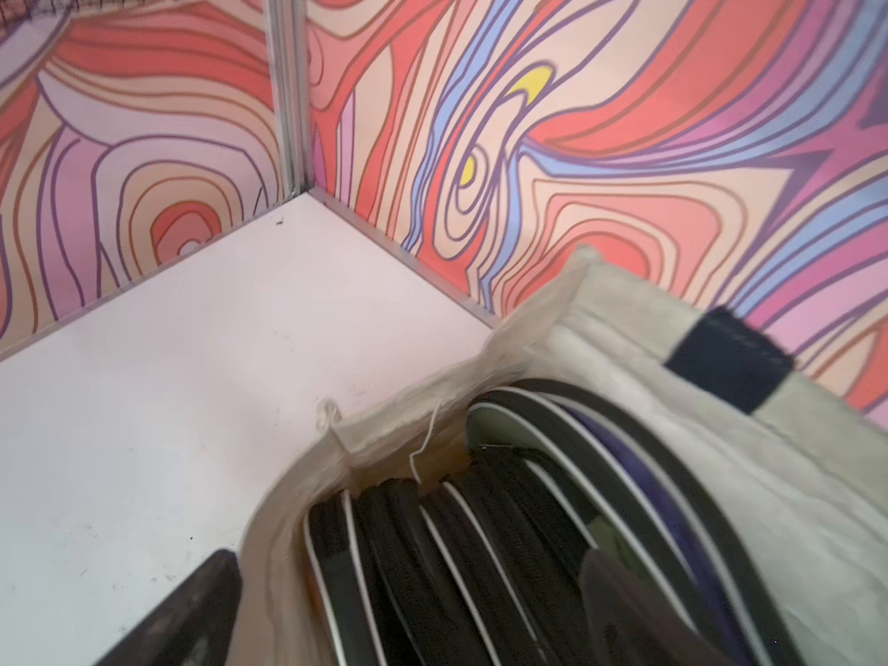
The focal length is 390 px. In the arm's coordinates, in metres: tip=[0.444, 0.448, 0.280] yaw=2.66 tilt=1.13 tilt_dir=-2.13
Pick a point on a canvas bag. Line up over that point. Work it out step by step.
Canvas bag: at (806, 516)
Spot straight below the gripper: (354, 643)
Offset right in the image ≈ 0.175 m
Offset up in the image ≈ 0.033 m
Image right, in the arm's axes = (cos(yaw), sin(yaw)) = (cos(2.66), sin(2.66)) = (-0.886, 0.463)
Image up, in the arm's axes = (-sin(yaw), cos(yaw)) = (-0.463, -0.886)
Move = offset right × image right + offset up × image up = 0.175 × (-0.886, 0.463) + 0.033 × (-0.463, -0.886) = (-0.170, 0.052) m
New position = tip + move = (0.444, 0.448) + (-0.170, 0.052) = (0.274, 0.500) m
Distance to move = √((-0.170)² + 0.052²) = 0.178 m
Already lined up (within 0.02 m)? 0.178 ≥ 0.02, so no
